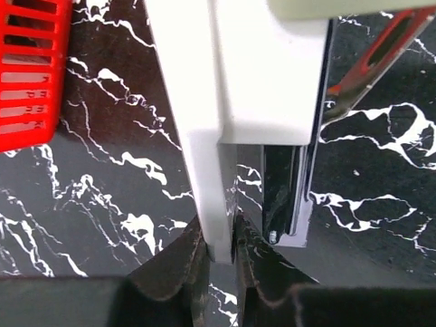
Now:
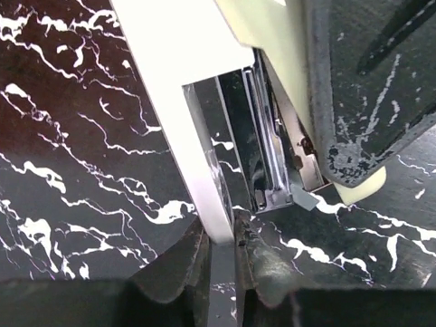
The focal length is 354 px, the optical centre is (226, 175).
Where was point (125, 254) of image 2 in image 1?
hidden
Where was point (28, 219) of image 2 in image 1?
[130, 215]
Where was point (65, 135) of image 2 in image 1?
[162, 119]
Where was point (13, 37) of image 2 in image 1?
[101, 16]
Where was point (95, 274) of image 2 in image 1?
hidden
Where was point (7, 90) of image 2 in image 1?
[100, 75]
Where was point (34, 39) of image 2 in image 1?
[123, 14]
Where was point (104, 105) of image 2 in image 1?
hidden
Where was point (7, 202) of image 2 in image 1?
[109, 196]
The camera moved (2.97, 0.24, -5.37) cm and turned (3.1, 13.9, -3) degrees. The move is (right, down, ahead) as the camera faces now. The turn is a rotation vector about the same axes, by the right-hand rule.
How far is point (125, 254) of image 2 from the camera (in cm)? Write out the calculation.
Match in image 1: hidden, so can't triangulate
Estimated depth: about 29.1 cm
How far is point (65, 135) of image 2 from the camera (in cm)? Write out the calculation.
Match in image 1: (162, 119)
Lens distortion: small
With the camera's turn undone = (162, 119) rotated by (-3.1, -13.9, 3) degrees = (71, 129)
Parallax in x = 71 - 65 = 6 px, too small to triangulate
Estimated depth: about 30.4 cm
